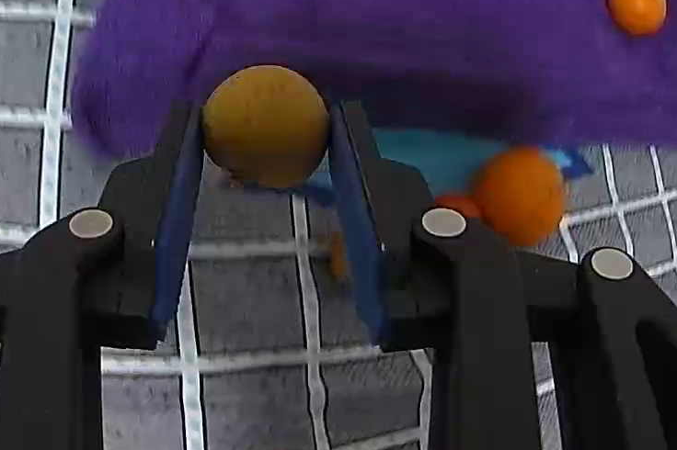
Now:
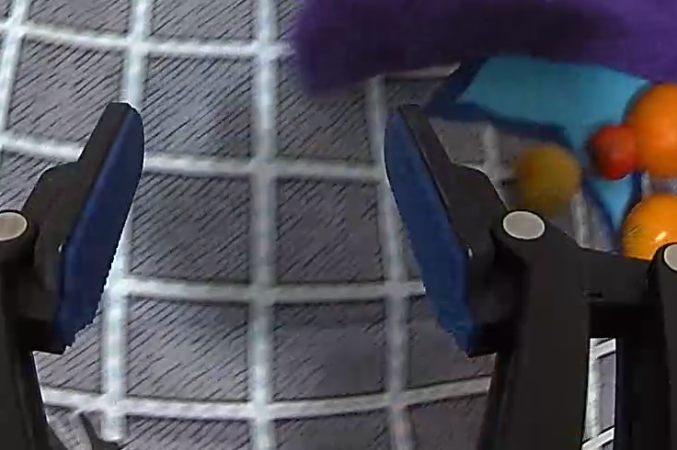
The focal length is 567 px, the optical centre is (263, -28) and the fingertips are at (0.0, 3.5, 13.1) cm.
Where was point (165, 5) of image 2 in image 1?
out of view
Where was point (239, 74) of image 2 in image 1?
[27, 143]
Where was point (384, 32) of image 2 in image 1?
[164, 103]
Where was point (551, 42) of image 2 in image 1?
[386, 104]
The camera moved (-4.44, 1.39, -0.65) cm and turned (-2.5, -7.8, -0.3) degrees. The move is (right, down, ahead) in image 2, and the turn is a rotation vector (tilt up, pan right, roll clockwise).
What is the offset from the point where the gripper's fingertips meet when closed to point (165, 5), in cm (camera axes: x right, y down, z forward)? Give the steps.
Same point in image 1: out of view, so can't triangulate
Estimated depth ≈ 19.4 cm
Right of the camera = (x − centre x) × depth / focal length = (165 − 263) × 19.4 / 567 = -3.4 cm
Down from the camera = (y − centre y) × depth / focal length = (5 − (-28)) × 19.4 / 567 = 1.1 cm
Offset = (right, down, depth) − fingertips = (-3.4, 1.1, 19.4) − (0.0, 3.5, 13.1) = (-3.4, -2.4, 6.3) cm
Between the fingers? no
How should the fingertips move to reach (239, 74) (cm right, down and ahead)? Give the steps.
Same point in image 1: (27, 143)
Lens distortion: too large to triangulate
Estimated depth ≈ 18.3 cm
Right of the camera = (x − centre x) × depth / focal length = (239 − 263) × 18.3 / 567 = -0.8 cm
Down from the camera = (y − centre y) × depth / focal length = (74 − (-28)) × 18.3 / 567 = 3.3 cm
Offset = (right, down, depth) − fingertips = (-0.8, 3.3, 18.3) − (0.0, 3.5, 13.1) = (-0.8, -0.2, 5.2) cm
Between the fingers? no
